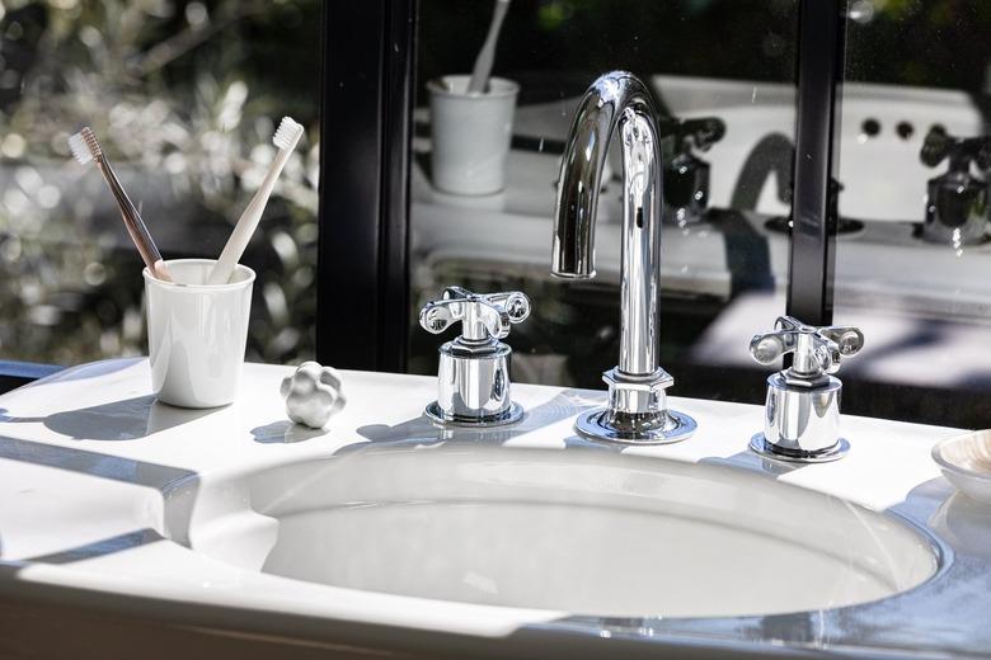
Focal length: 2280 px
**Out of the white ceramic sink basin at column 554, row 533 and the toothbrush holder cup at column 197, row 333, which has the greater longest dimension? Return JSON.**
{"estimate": "white ceramic sink basin"}

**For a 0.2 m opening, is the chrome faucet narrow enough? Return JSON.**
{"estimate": true}

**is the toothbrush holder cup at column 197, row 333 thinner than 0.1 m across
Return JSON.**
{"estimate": true}

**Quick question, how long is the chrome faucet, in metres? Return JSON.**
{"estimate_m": 0.23}

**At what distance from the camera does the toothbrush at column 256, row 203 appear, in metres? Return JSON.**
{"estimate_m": 1.52}

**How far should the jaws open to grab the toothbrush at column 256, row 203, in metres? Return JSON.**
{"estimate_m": 0.01}

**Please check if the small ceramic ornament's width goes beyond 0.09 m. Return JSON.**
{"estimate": false}

